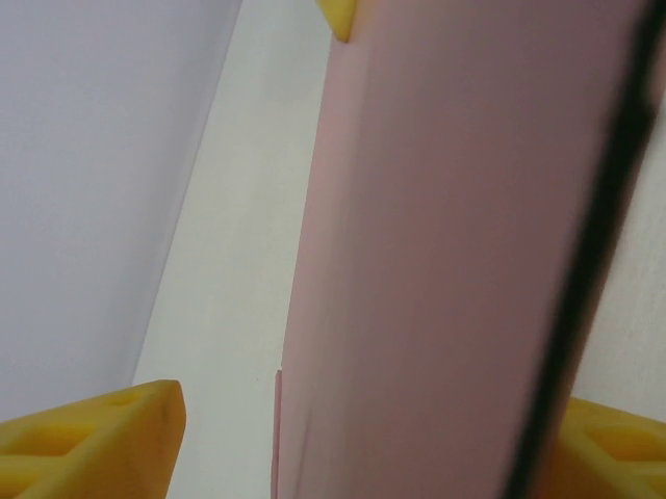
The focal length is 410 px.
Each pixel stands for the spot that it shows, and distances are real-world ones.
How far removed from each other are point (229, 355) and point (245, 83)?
11.53 inches

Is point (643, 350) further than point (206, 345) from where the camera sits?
No

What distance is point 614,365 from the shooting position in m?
0.16

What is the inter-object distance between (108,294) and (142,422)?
506 millimetres

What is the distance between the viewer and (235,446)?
0.34 m

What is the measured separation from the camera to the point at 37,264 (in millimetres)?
461

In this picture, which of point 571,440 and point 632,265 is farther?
point 632,265

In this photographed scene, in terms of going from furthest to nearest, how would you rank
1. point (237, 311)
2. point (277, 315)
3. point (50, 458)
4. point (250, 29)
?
point (250, 29), point (237, 311), point (277, 315), point (50, 458)

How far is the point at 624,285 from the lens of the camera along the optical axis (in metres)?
0.16

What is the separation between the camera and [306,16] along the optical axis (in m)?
0.38

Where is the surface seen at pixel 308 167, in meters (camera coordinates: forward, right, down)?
(0.342, -0.018, -0.068)

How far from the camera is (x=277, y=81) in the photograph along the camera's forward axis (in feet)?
1.32

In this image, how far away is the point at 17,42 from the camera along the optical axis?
1.321 ft

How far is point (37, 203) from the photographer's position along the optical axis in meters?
0.45

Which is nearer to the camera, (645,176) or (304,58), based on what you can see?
(645,176)

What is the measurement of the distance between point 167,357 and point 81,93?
0.31 m

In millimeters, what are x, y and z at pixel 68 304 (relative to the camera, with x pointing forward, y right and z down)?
(490, -317, 66)

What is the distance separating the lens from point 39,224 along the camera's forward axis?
45.2 cm

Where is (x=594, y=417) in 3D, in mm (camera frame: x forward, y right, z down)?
(73, 48, 30)

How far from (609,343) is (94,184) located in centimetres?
51.3

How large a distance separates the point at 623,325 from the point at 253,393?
0.27 metres

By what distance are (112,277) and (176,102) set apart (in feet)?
0.77

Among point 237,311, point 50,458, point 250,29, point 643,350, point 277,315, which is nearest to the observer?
point 50,458
